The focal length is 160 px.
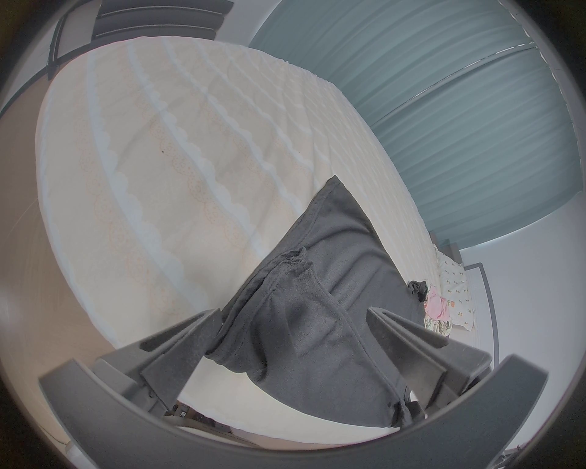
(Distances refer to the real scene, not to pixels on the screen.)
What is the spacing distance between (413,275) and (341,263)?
453mm

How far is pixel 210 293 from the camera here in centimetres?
11.4

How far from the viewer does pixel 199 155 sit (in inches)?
5.47

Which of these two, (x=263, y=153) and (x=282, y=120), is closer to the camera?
(x=263, y=153)

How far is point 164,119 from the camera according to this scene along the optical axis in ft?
0.39

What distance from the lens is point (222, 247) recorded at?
13.2 cm

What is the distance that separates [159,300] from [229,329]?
5.7 centimetres

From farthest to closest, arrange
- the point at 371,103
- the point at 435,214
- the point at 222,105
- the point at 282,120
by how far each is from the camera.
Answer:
the point at 435,214 → the point at 371,103 → the point at 282,120 → the point at 222,105

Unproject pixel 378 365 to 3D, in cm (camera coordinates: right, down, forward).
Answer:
(15.3, 23.1, 20.8)

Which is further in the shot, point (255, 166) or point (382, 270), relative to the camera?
point (382, 270)

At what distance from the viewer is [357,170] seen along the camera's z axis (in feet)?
1.30

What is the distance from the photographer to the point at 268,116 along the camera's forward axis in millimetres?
232

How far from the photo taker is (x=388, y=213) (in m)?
0.45

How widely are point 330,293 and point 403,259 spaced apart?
389mm

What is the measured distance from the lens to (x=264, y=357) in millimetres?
117

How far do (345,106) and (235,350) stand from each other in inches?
41.62

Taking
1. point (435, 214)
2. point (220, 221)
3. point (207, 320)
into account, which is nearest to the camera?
point (207, 320)

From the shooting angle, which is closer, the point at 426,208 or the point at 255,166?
the point at 255,166

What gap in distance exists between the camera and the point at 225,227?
13.9 centimetres

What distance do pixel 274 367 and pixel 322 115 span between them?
55.9 cm

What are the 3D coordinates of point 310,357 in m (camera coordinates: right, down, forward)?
(0.020, 0.131, 0.142)

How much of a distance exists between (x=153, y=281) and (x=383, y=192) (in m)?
0.61

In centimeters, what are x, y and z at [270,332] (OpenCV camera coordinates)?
(-2.0, 8.8, 12.9)
